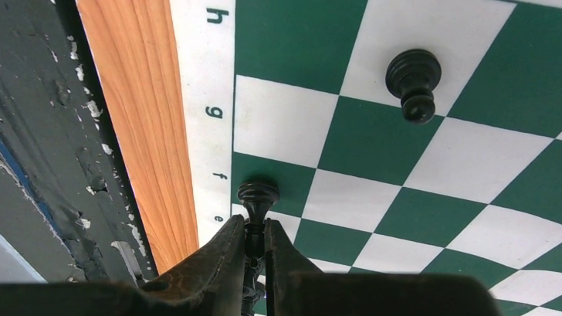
Quick check: width of the black pawn located at [413, 77]? Answer in cm. 1.4
Say the depth of the board located at [460, 195]. Answer in cm. 13.8
Checking: how far is the black pawn located at [413, 77] from my camera right now? Answer in cm. 9.5
